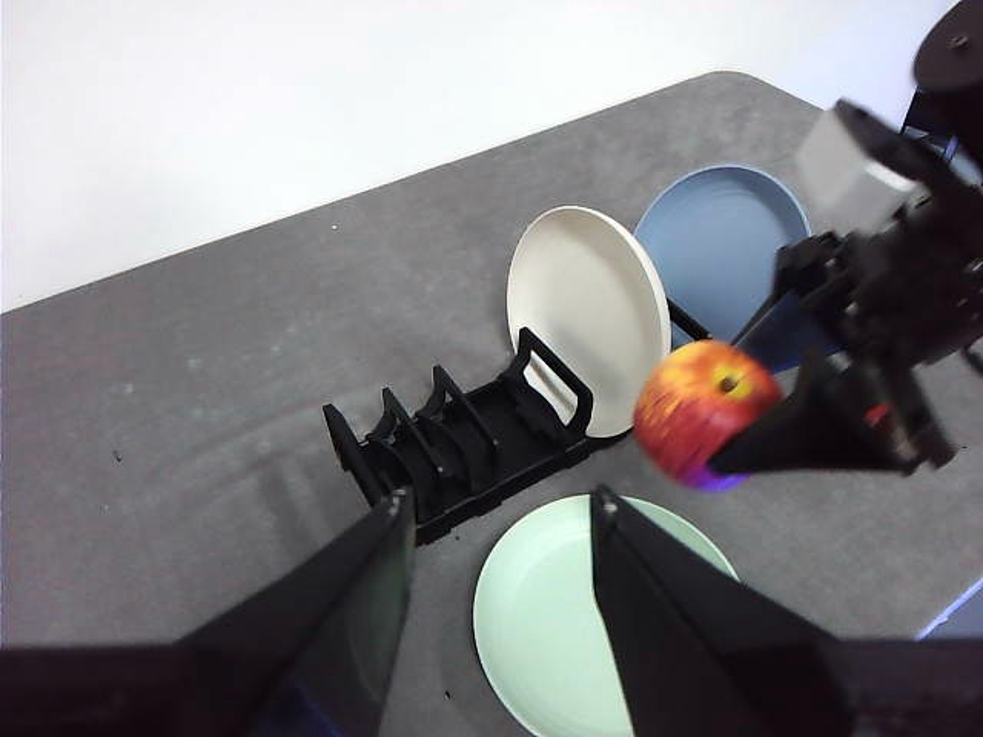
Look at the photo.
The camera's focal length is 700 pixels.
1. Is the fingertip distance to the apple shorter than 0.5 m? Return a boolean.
True
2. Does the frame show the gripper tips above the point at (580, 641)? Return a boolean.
True
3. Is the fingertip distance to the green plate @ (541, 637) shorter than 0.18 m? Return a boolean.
False
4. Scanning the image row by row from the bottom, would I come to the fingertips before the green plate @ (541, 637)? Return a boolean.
False
